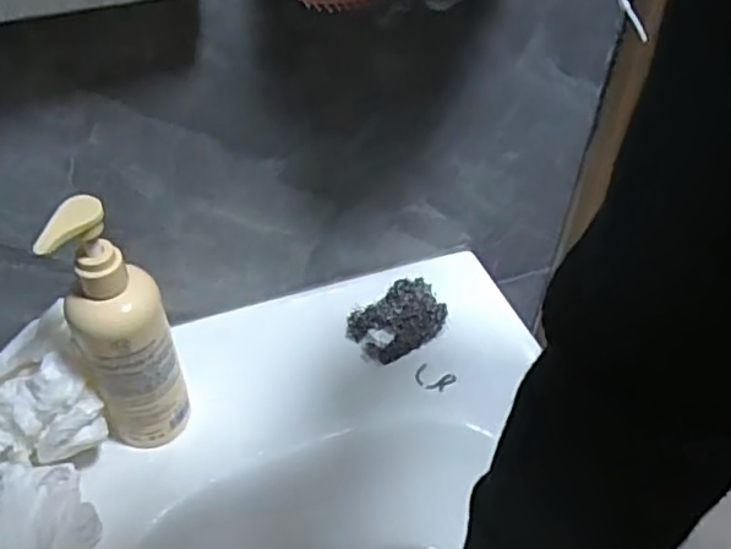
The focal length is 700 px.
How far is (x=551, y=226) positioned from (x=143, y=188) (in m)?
0.382

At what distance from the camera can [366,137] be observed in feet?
1.663

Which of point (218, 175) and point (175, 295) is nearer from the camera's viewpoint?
point (218, 175)

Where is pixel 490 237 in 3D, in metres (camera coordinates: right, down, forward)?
(0.115, -0.035, 0.645)

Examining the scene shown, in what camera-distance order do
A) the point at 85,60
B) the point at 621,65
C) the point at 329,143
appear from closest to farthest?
1. the point at 85,60
2. the point at 329,143
3. the point at 621,65

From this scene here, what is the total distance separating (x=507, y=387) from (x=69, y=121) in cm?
35.7

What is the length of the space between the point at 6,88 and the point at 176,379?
0.665 ft

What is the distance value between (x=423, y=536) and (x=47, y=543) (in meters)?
0.260

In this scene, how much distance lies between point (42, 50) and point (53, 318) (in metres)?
0.180

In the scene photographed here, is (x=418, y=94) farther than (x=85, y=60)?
Yes

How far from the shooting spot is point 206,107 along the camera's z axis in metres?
0.443

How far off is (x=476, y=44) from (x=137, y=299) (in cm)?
28.8

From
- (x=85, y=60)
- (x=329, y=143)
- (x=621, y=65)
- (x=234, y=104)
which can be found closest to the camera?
(x=85, y=60)

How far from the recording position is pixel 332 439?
508 millimetres

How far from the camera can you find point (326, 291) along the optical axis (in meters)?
0.595

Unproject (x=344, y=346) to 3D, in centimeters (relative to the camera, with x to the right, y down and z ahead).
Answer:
(-1.7, 5.7, 56.0)

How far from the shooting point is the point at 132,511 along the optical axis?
1.488 ft

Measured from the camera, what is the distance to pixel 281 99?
457mm

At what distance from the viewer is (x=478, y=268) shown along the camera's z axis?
609mm

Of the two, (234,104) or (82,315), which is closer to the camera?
(82,315)

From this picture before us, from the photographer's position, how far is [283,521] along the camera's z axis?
0.498 meters

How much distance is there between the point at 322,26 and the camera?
410 millimetres

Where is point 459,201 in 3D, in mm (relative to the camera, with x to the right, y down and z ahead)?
(80, -62, 595)
